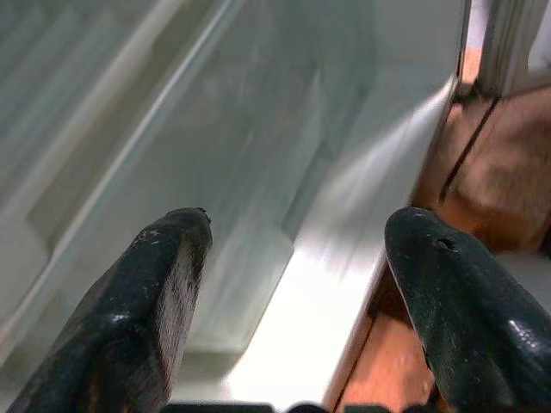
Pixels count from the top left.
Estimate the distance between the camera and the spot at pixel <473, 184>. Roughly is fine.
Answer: 371 mm
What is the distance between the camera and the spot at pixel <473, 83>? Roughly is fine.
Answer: 386 mm
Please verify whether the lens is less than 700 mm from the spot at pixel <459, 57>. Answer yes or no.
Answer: Yes
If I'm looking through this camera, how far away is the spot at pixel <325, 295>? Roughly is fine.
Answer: 311 mm
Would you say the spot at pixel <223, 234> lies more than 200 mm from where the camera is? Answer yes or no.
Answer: Yes
